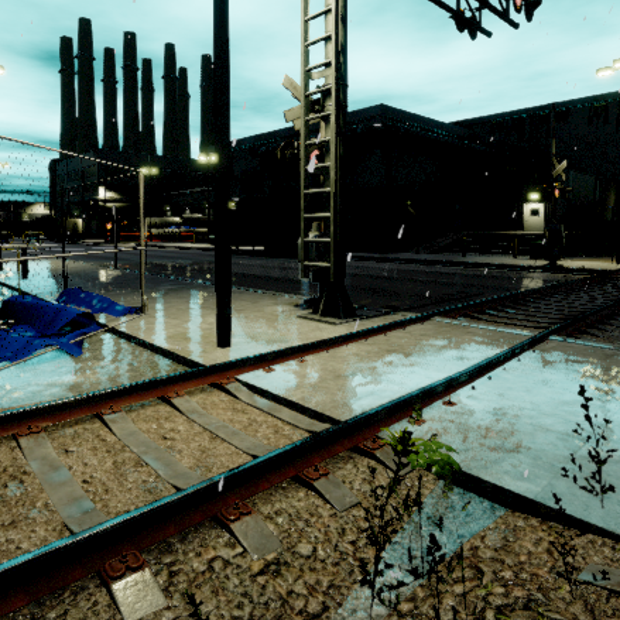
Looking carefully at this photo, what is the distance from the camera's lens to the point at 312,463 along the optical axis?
368 cm

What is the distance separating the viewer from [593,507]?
3.35m

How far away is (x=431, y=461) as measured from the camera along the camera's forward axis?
3657 millimetres

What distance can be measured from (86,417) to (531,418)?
14.2 ft

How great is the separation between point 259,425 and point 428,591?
7.17 feet

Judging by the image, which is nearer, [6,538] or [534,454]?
[6,538]

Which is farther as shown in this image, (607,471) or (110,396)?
(110,396)

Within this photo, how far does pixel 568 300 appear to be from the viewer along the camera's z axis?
13.4m

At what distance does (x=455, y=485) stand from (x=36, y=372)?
212 inches

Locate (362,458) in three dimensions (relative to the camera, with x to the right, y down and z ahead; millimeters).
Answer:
(408, 1207, 4001)

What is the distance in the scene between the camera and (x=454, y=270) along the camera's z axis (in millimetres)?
23151

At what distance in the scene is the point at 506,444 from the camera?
4.19 m

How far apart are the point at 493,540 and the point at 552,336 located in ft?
18.9

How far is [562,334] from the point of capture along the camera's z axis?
8.52m

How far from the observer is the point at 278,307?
1056cm

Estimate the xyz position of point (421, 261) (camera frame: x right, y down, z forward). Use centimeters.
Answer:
(634, -289, 2686)

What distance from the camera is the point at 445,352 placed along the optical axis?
703cm

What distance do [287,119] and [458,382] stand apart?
5779mm

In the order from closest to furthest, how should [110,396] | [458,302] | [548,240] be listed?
[110,396] < [458,302] < [548,240]

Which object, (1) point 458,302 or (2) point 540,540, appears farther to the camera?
(1) point 458,302

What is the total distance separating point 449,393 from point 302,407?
65.9 inches

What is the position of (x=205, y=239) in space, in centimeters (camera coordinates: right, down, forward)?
(-1521, -1026, 6327)

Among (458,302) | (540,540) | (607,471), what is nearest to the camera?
(540,540)
